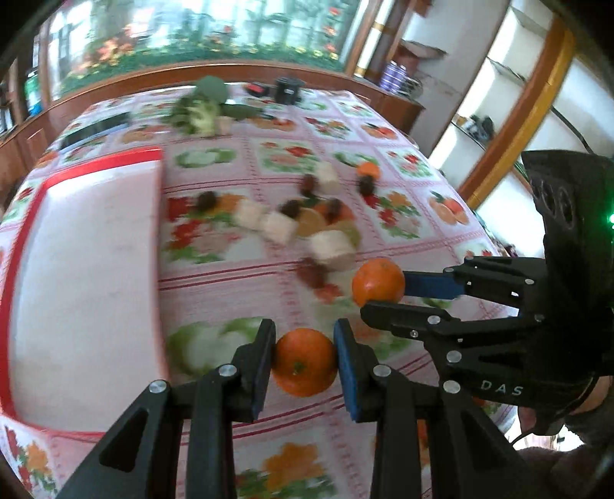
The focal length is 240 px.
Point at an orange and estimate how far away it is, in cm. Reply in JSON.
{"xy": [380, 279], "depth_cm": 14.0}
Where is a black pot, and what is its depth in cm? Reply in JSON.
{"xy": [288, 87], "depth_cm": 41.3}
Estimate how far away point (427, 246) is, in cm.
27.7
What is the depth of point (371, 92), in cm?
111.2
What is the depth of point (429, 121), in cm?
122.9
